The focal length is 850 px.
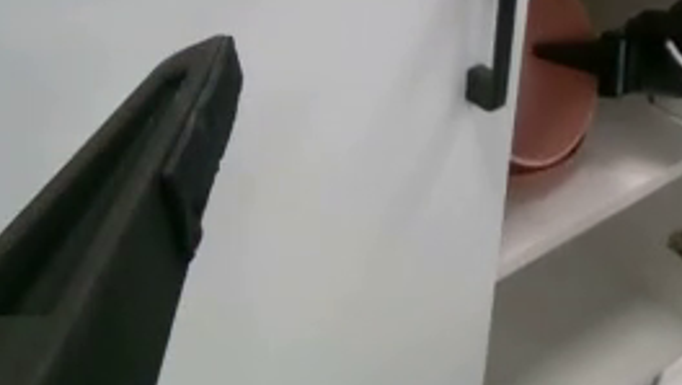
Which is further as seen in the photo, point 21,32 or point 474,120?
point 474,120

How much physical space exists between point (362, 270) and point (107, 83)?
181 mm

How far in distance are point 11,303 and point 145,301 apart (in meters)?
0.01

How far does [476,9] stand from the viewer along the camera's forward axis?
41.5cm

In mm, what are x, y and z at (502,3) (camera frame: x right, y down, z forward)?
(80, -92, 407)

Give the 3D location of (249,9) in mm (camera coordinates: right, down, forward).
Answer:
(-34, -72, 342)

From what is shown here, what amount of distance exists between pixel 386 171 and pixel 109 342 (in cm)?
34.1

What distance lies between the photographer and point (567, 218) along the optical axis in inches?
25.11

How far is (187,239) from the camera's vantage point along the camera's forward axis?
114 mm

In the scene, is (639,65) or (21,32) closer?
(21,32)

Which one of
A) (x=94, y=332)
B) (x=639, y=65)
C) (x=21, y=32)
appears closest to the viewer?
(x=94, y=332)

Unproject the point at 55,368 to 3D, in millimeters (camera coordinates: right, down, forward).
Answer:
(-25, 15, 84)

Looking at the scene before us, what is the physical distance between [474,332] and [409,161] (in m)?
0.17

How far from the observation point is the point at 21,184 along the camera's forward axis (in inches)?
13.01

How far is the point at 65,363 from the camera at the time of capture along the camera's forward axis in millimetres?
86

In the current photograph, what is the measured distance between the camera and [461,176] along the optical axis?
1.548ft

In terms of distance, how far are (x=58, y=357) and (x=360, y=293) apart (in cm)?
38.5

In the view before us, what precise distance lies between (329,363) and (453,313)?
0.303 feet

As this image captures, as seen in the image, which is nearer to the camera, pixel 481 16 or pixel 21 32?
pixel 21 32

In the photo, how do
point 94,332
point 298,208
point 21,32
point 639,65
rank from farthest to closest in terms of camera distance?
point 639,65 → point 298,208 → point 21,32 → point 94,332

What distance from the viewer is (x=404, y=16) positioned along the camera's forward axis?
38.8cm

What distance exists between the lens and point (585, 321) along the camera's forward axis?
3.021 ft

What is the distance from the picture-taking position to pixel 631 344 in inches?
35.51
